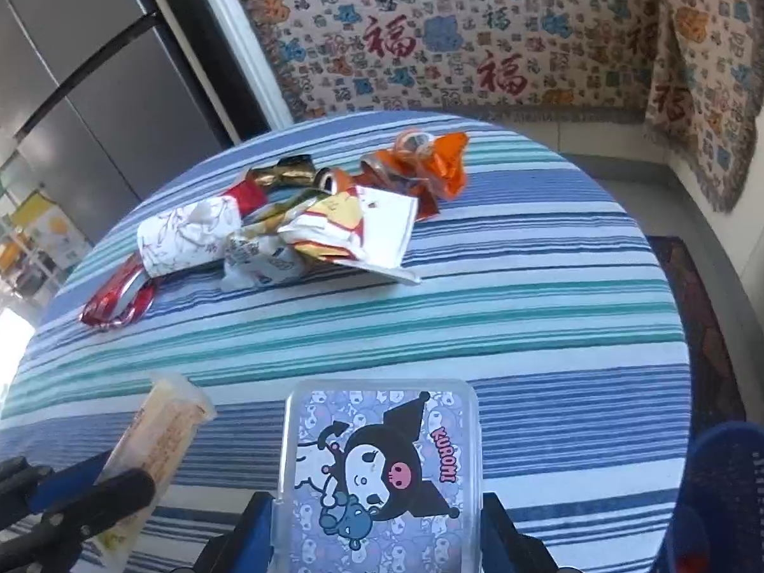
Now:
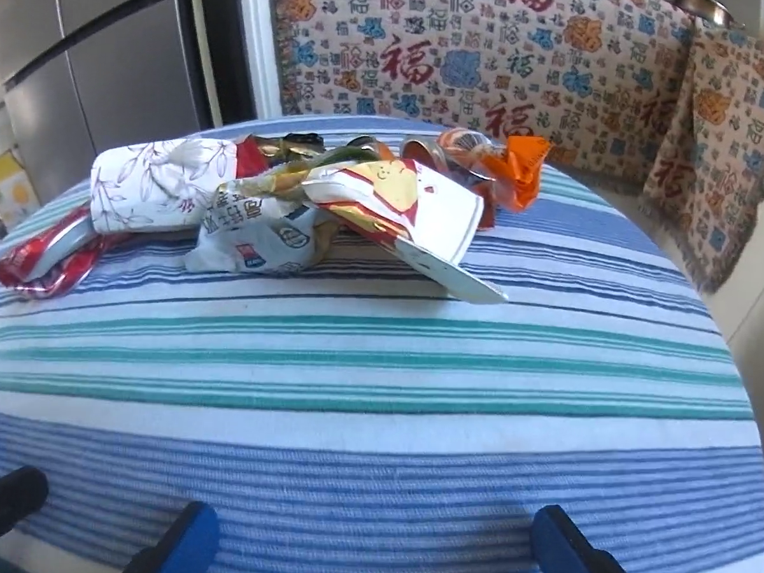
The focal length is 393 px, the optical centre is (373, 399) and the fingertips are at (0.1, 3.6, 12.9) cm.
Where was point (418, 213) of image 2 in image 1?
[365, 227]
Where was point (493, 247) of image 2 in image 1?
[439, 230]
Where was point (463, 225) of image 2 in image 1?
[400, 226]
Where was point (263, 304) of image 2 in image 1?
[276, 308]
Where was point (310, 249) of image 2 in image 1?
[299, 267]
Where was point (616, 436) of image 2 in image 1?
[516, 365]
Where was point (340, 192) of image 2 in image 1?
[299, 235]
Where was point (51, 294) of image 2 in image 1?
[126, 323]
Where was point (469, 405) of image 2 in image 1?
[407, 356]
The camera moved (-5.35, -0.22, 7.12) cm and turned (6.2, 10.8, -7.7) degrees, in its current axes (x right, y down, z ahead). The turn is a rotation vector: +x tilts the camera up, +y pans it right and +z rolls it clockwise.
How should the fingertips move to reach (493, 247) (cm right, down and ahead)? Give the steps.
Same point in image 1: (439, 230)
Lens distortion: large, but it mostly cancels out here
With the camera's turn undone = (439, 230) rotated by (-6.2, -10.8, 7.7) degrees = (381, 286)
Shift in x = 381 - 493 = -112 px
Pixels from centre = 381 - 373 = 8 px
Depth = (focal length · move right - pixels from centre · move ahead) / shift = (393 · (-5.35) - 8 · 7.12) / (-112) = (-2102.55 - 56.96) / (-112) = -2159.51 / (-112) = 19.3 cm
Right of the camera ≈ 6.5 cm
Down from the camera ≈ -8.2 cm
Offset = (right, down, depth) - fingertips = (6.5, -8.2, 19.3) - (0.1, 3.6, 12.9) = (6.4, -11.8, 6.4) cm
Between the fingers? no
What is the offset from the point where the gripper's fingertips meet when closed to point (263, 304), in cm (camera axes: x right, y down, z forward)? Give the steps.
Same point in image 1: (276, 308)
Lens distortion: small
With the camera's turn undone = (276, 308) rotated by (-6.2, -10.8, 7.7) degrees = (207, 330)
Shift in x = 207 - 263 = -56 px
Pixels from centre = 207 - 373 = -166 px
Depth = (focal length · move right - pixels from centre · move ahead) / shift = (393 · (-5.35) - (-166) · 7.12) / (-56) = (-2102.55 - (-1181.92)) / (-56) = -920.63 / (-56) = 16.4 cm
Right of the camera ≈ -4.8 cm
Down from the camera ≈ -4.2 cm
Offset = (right, down, depth) - fingertips = (-4.8, -4.2, 16.4) - (0.1, 3.6, 12.9) = (-4.9, -7.8, 3.5) cm
Between the fingers? no
